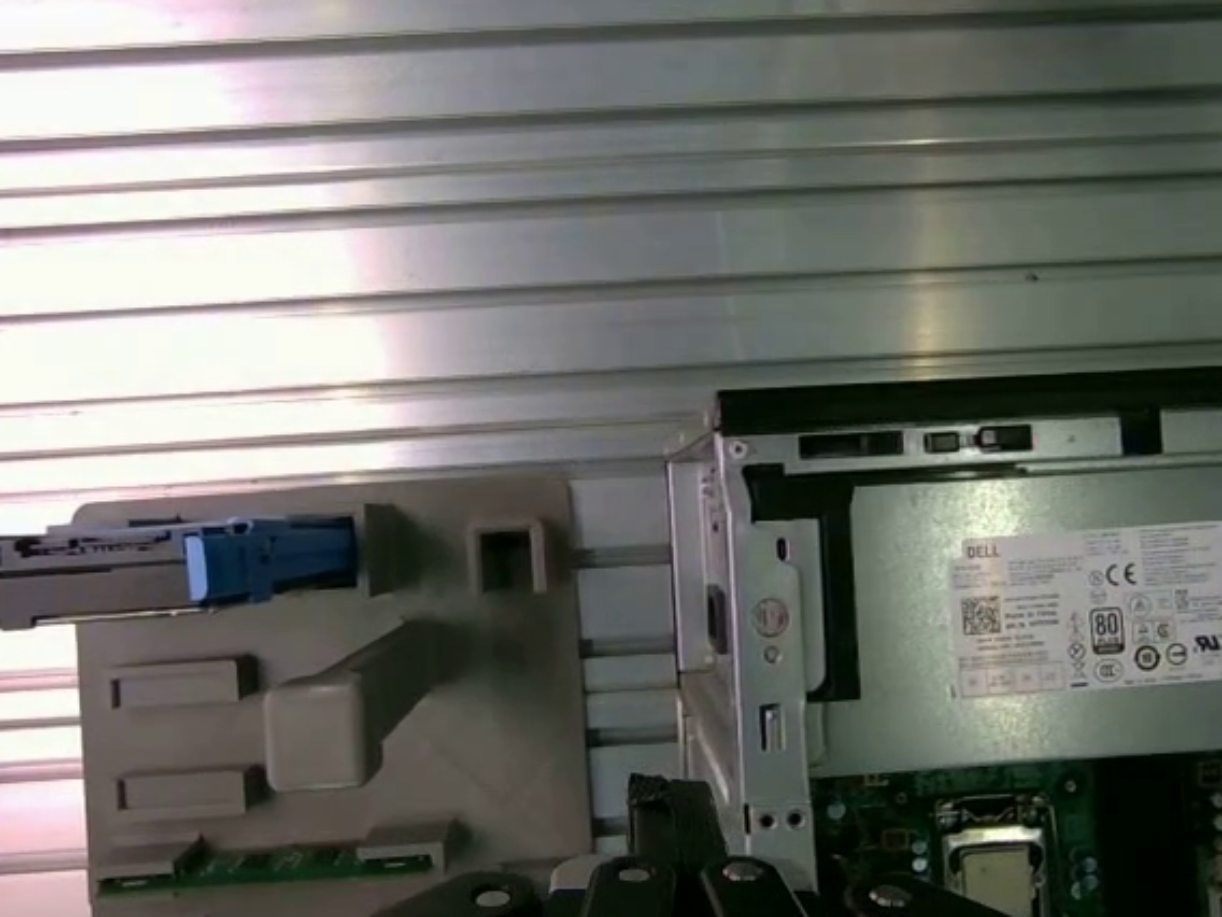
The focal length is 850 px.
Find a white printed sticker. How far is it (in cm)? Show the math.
Location: (1096, 608)
Opposite edges: (1087, 532), (1098, 687)
Span in the image = √((1098 − 1087)² + (687 − 532)²) = 155 px
Actual span ≈ 4.1 cm
Depth = focal length × actual span / span in the image = 850 × 4.1 / 155 = 22.5 cm
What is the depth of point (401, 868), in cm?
34.4
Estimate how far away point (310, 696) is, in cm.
23.3
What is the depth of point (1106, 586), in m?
0.225
